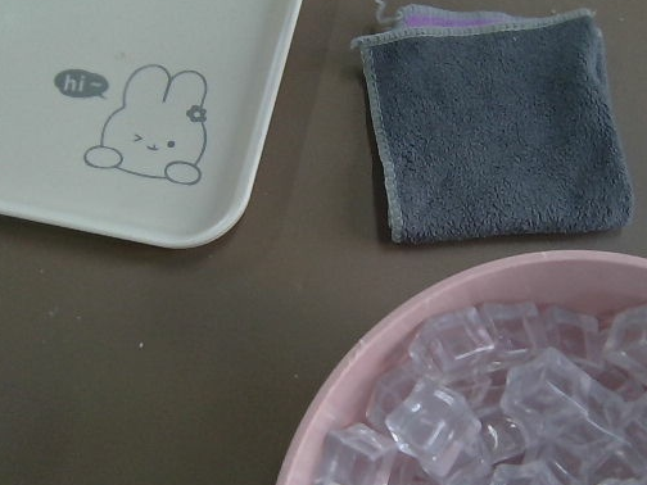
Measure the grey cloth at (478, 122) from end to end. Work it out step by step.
Actual size ≈ 12.0 cm
Edges: (377, 142), (608, 98)
Size in pixels = sqrt((608 - 377)^2 + (142 - 98)^2) = 235 px
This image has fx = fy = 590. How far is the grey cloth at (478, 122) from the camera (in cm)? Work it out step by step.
Depth = focal length * actual size / size in pixels = 590 * 12.0 / 235 = 30.1 cm
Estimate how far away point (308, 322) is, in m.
0.289
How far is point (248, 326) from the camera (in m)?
0.287
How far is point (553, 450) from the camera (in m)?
0.226
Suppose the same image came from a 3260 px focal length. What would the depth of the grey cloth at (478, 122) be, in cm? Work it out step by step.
Depth = focal length * actual size / size in pixels = 3260 * 12.0 / 235 = 166.5 cm
